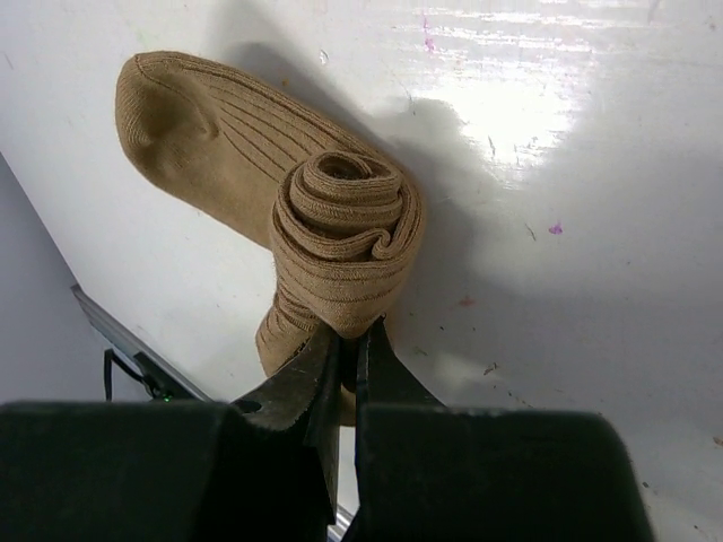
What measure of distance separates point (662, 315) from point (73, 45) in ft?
0.969

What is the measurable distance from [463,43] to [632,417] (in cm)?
11.0

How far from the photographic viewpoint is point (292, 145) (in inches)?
5.69

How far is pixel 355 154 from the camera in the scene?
5.05 inches

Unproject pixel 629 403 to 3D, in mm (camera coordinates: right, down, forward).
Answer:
(72, 37, 122)

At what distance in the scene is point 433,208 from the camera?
0.435ft

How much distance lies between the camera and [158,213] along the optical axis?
0.280 m

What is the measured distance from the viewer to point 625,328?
0.366 ft

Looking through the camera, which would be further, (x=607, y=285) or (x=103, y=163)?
(x=103, y=163)

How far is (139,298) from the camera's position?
0.425m

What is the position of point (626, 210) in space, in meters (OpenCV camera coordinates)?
(0.056, -0.013, 0.097)

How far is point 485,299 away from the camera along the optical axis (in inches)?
5.41

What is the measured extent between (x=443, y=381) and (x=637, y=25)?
13.0 cm

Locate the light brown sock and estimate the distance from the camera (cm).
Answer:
(214,142), 16.8 cm

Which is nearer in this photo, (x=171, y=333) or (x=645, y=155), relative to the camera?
(x=645, y=155)

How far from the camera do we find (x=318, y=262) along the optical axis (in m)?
0.119

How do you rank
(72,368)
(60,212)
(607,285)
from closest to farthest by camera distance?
(607,285)
(60,212)
(72,368)

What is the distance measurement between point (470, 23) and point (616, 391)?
103 millimetres
